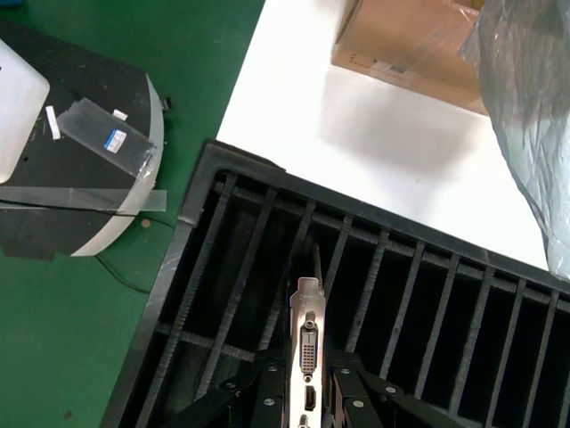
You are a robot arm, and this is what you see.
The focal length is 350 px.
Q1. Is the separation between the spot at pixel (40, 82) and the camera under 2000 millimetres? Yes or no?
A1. yes

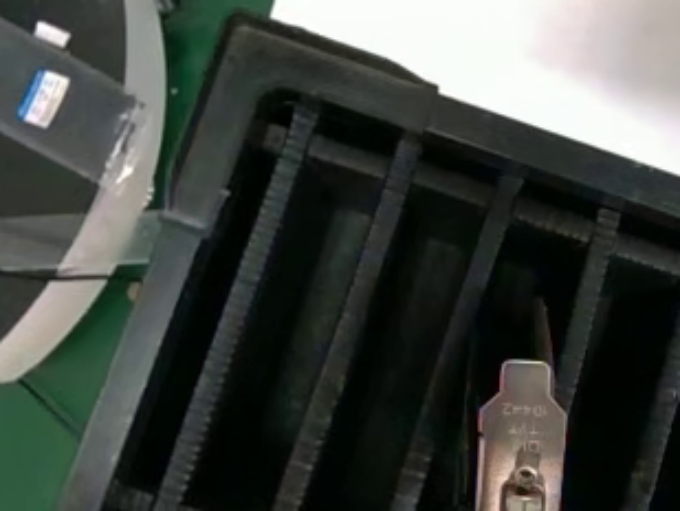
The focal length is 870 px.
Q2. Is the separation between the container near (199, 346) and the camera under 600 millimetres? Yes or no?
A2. yes

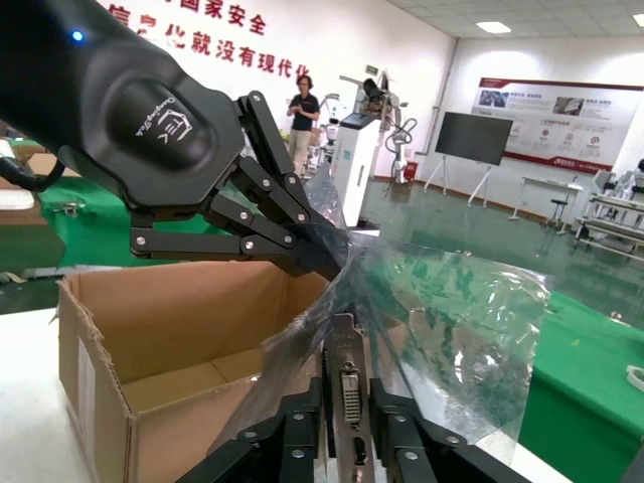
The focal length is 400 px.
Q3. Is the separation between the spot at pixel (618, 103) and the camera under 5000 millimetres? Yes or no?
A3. no

